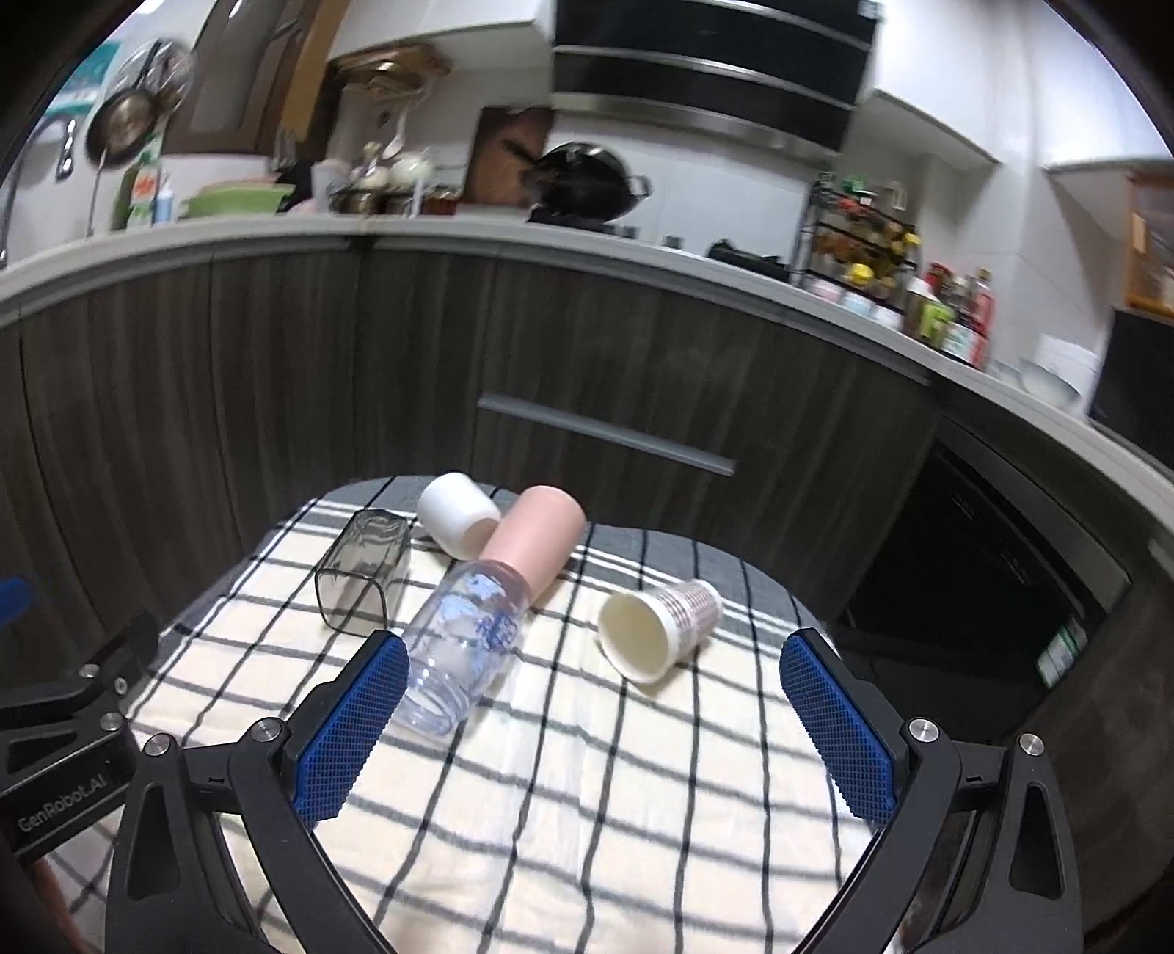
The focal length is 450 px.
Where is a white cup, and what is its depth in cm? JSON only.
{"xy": [454, 508], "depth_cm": 38.8}
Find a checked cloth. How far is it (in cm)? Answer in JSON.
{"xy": [593, 809], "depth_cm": 23.4}
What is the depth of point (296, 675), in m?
0.256
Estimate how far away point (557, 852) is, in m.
0.204
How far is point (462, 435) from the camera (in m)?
1.028
